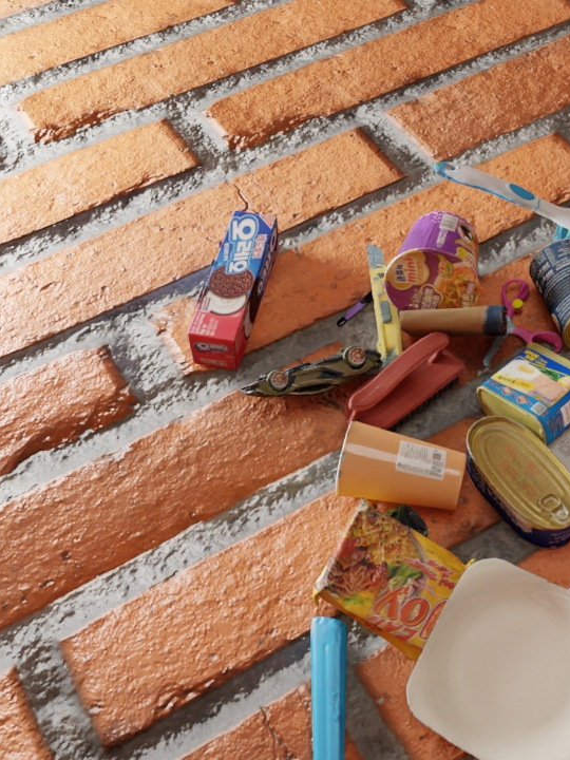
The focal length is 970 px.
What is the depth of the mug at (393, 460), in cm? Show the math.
Opposite edges: (340, 458), (462, 483)
Real size parallel to the image plane ≈ 12.6 cm
Apparent size = sqrt((462 - 340)^2 + (483 - 458)^2) = 125 px
Distance from the camera = focal length * real size / apparent size = 970 * 12.6 / 125 = 97.8 cm
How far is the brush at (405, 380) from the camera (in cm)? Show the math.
Opposite edges: (347, 416), (449, 340)
Real size parallel to the image plane ≈ 13.7 cm
Apparent size = sqrt((449 - 347)^2 + (416 - 340)^2) = 127 px
Distance from the camera = focal length * real size / apparent size = 970 * 13.7 / 127 = 104.6 cm
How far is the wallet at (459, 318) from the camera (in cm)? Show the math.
Opposite edges: (400, 320), (506, 320)
Real size parallel to the image plane ≈ 11.9 cm
Apparent size = 506 - 400 = 106 px
Distance from the camera = focal length * real size / apparent size = 970 * 11.9 / 106 = 108.9 cm
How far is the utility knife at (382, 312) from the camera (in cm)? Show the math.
Opposite edges: (374, 245), (387, 363)
Real size parallel to the image plane ≈ 14.1 cm
Apparent size = sqrt((387 - 374)^2 + (363 - 245)^2) = 119 px
Distance from the camera = focal length * real size / apparent size = 970 * 14.1 / 119 = 114.9 cm
